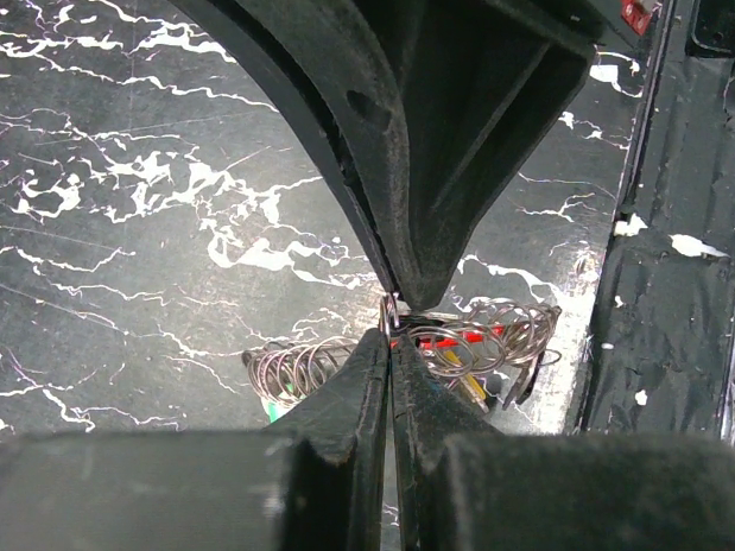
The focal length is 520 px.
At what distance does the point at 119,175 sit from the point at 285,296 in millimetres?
137

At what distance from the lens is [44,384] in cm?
28.7

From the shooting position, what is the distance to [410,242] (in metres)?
0.12

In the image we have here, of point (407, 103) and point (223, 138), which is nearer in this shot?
point (407, 103)

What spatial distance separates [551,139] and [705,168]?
0.295 feet

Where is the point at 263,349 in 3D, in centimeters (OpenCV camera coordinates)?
(-5.5, 3.9, 27.4)

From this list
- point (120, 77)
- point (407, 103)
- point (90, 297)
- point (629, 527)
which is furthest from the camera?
point (120, 77)

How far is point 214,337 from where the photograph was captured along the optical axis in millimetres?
284

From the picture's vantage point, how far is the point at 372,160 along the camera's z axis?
0.10 metres

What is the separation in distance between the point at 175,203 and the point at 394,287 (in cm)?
21.6

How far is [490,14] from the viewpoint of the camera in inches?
3.71

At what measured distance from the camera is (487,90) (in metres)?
0.11

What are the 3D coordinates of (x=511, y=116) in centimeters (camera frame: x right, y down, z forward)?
(3.4, -3.7, 12.0)

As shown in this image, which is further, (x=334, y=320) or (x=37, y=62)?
(x=37, y=62)

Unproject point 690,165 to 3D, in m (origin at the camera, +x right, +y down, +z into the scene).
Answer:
(0.189, -0.064, 0.287)

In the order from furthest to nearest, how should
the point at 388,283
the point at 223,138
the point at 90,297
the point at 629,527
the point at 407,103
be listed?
the point at 223,138, the point at 90,297, the point at 388,283, the point at 407,103, the point at 629,527

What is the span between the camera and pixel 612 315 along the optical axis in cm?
26.6

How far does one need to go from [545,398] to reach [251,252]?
179 mm

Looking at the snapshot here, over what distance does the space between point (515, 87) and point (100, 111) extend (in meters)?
0.32

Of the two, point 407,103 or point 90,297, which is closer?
point 407,103

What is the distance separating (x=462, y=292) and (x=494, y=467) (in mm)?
249

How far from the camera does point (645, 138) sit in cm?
29.6

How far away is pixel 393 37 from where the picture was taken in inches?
3.03
